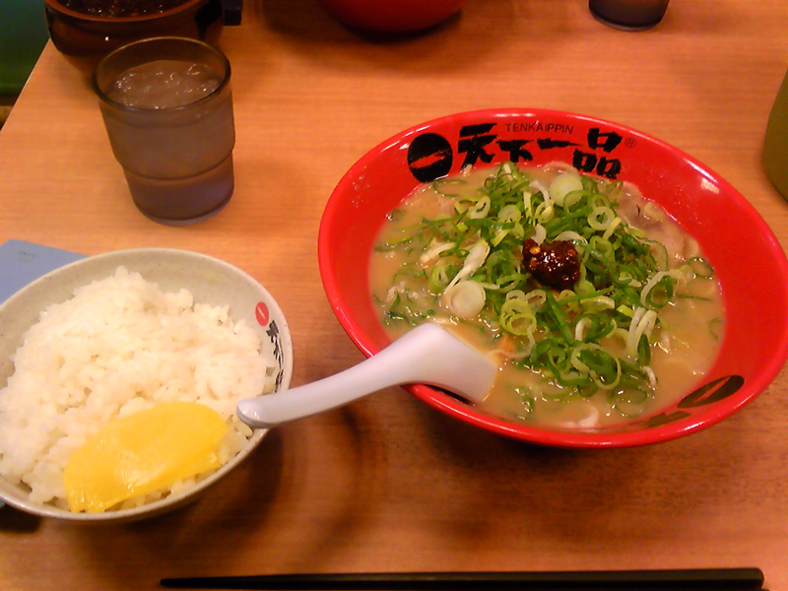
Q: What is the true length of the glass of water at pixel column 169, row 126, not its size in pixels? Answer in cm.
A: 11.1
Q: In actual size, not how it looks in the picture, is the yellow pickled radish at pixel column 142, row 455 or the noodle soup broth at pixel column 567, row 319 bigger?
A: noodle soup broth
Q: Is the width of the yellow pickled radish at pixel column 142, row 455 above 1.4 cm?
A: yes
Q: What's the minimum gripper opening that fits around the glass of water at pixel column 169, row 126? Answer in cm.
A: 7.3
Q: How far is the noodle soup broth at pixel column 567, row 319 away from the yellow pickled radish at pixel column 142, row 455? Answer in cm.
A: 21.4
